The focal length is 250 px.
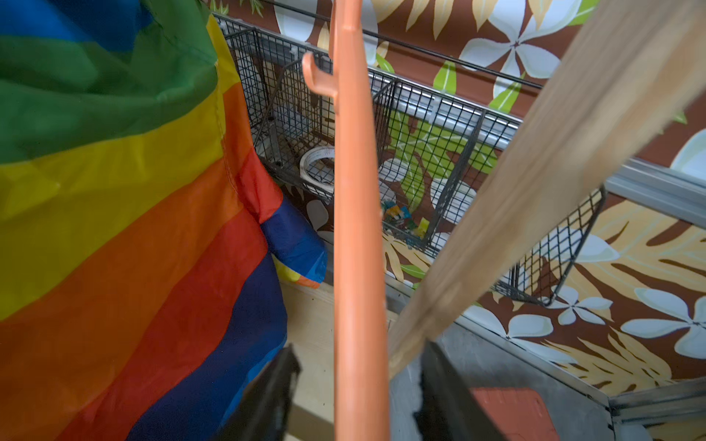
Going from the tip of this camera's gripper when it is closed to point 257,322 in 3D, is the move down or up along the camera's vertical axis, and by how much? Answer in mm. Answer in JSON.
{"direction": "down", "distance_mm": 70}

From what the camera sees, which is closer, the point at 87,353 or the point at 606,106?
the point at 606,106

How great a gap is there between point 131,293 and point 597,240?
0.52 metres

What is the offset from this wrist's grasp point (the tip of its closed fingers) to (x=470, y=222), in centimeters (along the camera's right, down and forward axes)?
(5.9, -5.0, 3.8)

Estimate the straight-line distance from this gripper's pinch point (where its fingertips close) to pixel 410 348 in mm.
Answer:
129

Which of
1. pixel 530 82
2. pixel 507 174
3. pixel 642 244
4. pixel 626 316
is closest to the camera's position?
pixel 507 174

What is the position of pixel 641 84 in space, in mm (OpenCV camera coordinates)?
(72, -31, 61)

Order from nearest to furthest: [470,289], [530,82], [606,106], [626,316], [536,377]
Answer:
[606,106] < [470,289] < [530,82] < [626,316] < [536,377]

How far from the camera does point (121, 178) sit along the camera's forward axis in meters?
0.15

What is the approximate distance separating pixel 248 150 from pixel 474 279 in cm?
26.2

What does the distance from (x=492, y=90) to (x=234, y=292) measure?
37.1 cm

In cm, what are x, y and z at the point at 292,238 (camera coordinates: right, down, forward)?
(-8.8, 2.6, 37.1)

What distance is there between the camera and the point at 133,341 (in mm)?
171

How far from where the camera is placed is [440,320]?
0.526 feet

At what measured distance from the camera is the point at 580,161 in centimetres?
7.7

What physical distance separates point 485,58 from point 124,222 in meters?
0.36

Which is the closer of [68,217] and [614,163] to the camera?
[614,163]

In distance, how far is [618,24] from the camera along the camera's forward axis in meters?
0.07

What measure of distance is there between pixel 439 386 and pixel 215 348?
24.2cm

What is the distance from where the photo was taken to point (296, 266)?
408mm

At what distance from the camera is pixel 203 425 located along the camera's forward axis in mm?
255

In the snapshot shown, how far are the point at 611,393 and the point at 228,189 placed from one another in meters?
0.78

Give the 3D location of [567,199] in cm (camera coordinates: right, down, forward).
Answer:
(7.4, -0.7, 8.5)

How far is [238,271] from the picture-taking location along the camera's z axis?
0.942 ft

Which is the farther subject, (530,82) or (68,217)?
(530,82)

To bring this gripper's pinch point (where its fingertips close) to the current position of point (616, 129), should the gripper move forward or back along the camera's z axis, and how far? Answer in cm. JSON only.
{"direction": "back", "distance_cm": 2.6}

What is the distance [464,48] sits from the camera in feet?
0.93
